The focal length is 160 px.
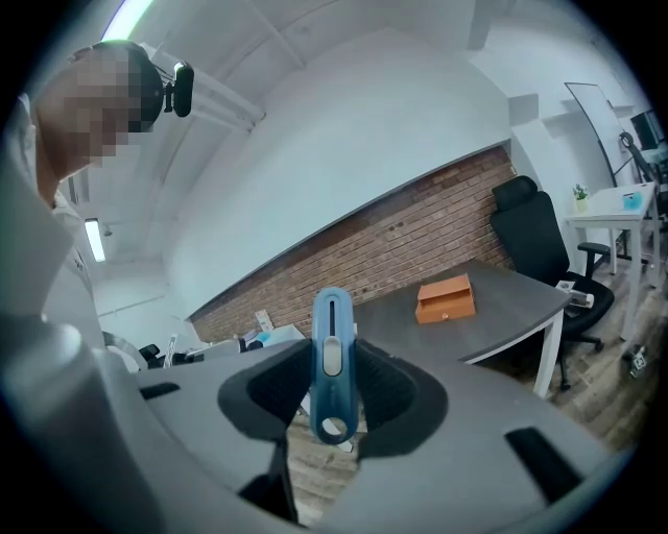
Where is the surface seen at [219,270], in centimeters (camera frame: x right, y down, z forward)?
(-138.9, 7.9, 167.0)

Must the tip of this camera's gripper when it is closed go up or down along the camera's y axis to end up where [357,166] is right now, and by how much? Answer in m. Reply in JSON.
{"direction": "up", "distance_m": 0.711}

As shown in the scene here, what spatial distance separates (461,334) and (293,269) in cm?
130.3

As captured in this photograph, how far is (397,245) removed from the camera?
107.9 cm

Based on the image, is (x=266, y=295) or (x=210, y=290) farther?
(x=210, y=290)

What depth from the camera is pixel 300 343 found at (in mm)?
96

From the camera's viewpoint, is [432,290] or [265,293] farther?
[265,293]

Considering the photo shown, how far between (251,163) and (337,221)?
1058 millimetres

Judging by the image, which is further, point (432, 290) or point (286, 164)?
point (286, 164)

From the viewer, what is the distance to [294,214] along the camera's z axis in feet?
3.846

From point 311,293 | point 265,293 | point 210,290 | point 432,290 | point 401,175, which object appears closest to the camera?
point 432,290

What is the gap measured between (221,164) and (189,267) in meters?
1.718

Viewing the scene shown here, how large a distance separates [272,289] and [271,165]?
118.8cm

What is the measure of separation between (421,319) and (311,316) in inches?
42.07

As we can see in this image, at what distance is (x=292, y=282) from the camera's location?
4.786 feet

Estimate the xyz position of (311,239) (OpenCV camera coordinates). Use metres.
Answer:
(-0.188, -0.210, 1.308)

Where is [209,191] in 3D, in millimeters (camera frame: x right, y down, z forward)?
(-1532, -898, 1534)

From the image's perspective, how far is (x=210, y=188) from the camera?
152.1 centimetres

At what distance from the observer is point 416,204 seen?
3.214ft

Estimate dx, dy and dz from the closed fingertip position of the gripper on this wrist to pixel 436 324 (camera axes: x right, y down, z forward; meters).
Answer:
(0.416, 0.189, 0.431)

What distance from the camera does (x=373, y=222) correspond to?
1111mm

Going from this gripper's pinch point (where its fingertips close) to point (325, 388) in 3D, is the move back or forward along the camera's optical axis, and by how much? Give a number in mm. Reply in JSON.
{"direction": "back", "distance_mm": 17}

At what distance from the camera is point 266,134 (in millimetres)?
1136

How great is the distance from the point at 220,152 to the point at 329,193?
156.6 cm

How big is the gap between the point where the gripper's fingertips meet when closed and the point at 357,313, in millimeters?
1024

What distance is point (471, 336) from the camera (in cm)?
38.1

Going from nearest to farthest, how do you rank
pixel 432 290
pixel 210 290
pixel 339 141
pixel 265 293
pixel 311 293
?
1. pixel 432 290
2. pixel 339 141
3. pixel 311 293
4. pixel 265 293
5. pixel 210 290
